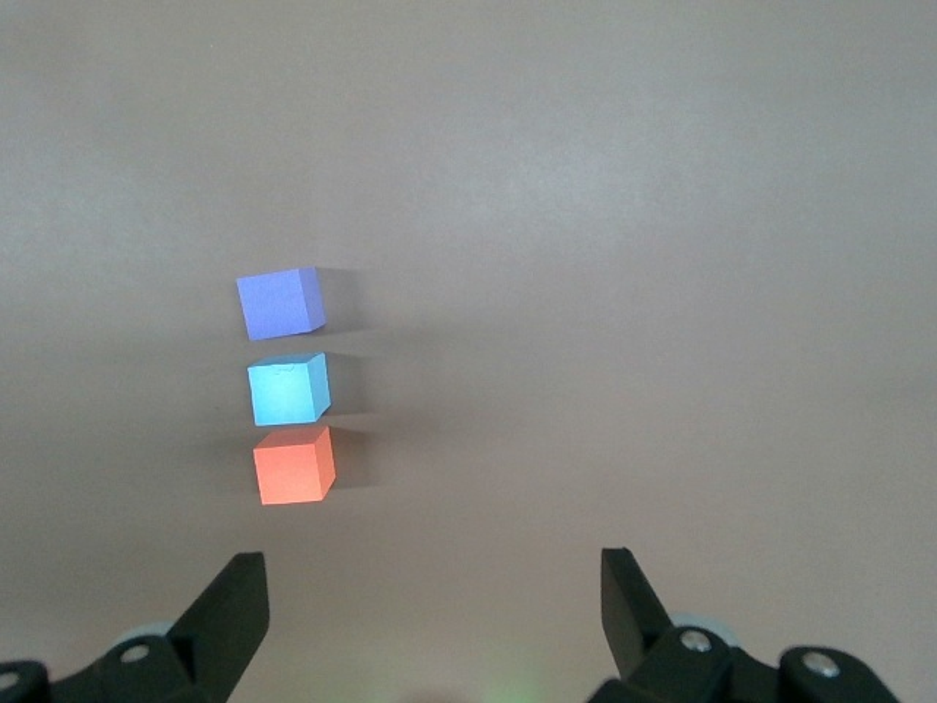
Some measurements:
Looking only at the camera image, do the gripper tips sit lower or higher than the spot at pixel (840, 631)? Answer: higher
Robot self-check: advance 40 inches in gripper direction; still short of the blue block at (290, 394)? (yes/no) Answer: no
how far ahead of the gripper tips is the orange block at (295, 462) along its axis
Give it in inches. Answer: 15.6 inches
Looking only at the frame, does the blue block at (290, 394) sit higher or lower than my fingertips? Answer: higher
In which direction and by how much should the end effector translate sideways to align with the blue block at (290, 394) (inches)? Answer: left by 6.4 inches
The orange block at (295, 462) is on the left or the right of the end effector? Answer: left
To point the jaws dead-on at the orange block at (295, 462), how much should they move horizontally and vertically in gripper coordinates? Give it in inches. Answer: left by 6.4 inches and down by 3.7 inches
